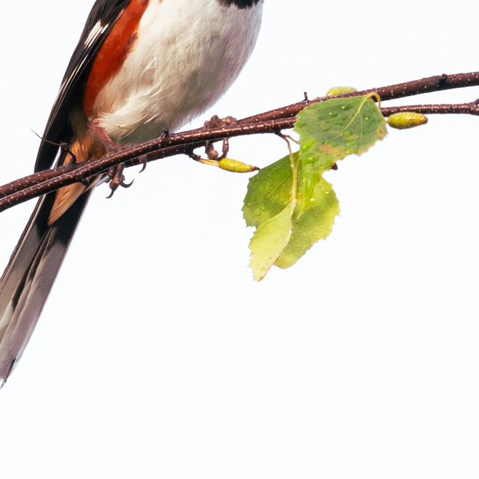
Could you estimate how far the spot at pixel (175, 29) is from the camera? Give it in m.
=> 0.592 meters, roughly.
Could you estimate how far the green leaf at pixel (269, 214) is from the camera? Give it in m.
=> 0.423 meters, roughly.
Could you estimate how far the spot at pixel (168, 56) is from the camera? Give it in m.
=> 0.596 meters, roughly.
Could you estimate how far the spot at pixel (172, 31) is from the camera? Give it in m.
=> 0.592 meters, roughly.
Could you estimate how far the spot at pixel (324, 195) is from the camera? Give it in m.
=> 0.422 meters, roughly.
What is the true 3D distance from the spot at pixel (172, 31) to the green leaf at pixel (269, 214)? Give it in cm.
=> I'd say 18.7 centimeters.
